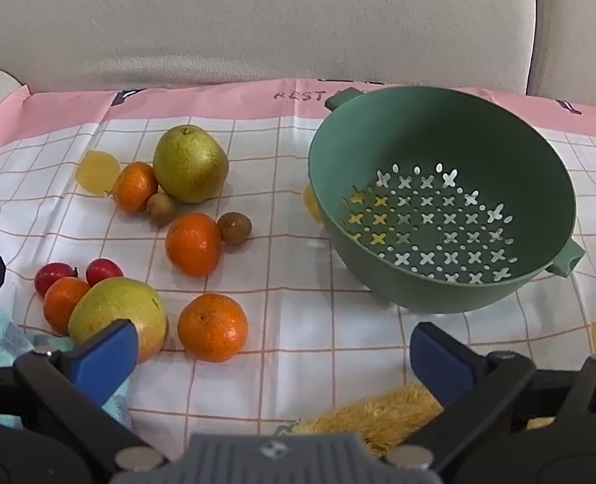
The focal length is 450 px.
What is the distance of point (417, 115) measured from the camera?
371 mm

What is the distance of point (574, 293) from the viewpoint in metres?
0.316

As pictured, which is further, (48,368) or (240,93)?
(240,93)

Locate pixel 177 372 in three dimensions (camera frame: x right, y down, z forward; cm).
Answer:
(-8.2, 9.1, 30.1)

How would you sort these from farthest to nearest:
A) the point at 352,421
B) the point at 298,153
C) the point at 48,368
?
the point at 298,153
the point at 352,421
the point at 48,368

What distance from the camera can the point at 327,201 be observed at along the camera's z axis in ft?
1.151

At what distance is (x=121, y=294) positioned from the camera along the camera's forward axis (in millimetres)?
281

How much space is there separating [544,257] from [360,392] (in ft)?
0.510

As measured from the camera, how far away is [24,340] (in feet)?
0.852

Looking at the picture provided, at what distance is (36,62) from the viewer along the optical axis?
55.5 cm

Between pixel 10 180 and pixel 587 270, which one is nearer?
pixel 587 270

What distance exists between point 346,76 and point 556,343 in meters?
0.407

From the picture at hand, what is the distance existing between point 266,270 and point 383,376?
120mm

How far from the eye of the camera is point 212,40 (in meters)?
0.537

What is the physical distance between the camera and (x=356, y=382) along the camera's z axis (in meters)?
0.294

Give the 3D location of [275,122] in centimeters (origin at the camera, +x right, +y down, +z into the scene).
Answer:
(-2.3, -12.5, 47.2)

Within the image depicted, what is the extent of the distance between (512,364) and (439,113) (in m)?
0.321

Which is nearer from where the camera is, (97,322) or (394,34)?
(97,322)

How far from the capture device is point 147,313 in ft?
0.934

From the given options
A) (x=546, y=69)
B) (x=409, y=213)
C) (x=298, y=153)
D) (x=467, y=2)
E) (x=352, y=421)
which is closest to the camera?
(x=352, y=421)

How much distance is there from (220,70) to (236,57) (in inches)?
1.09

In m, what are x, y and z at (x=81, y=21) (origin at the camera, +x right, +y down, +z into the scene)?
(-0.291, -0.296, 0.522)
